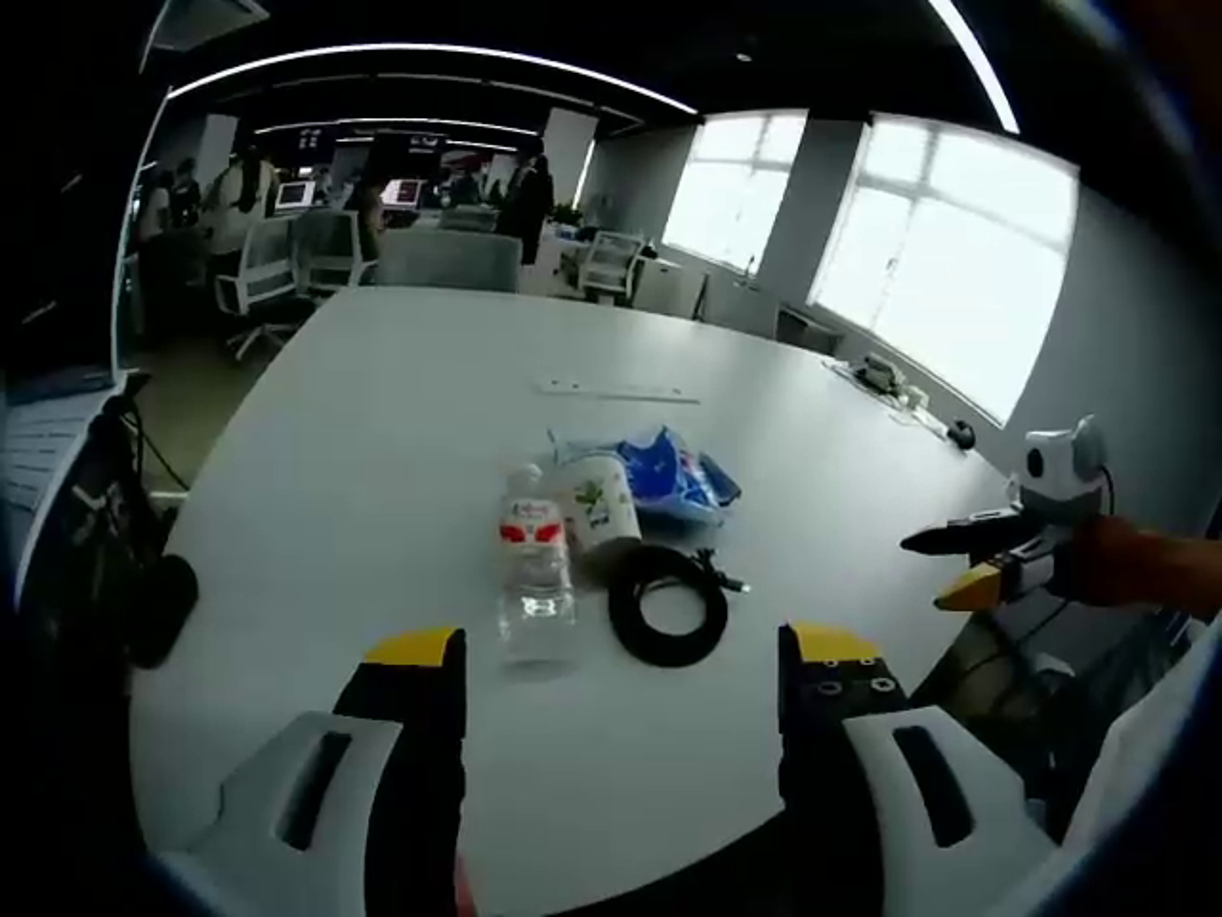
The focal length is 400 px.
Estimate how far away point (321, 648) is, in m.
0.192
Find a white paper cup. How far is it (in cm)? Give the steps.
Position in the image: (592, 491)
Endpoints: (581, 459), (615, 556)
Apparent size = sqrt((615 - 581)**2 + (556 - 459)**2) = 103 px
Real size ~ 8.6 cm
Distance = focal length * real size / apparent size = 400 * 8.6 / 103 = 33.4 cm
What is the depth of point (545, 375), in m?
0.629
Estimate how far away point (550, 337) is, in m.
0.796
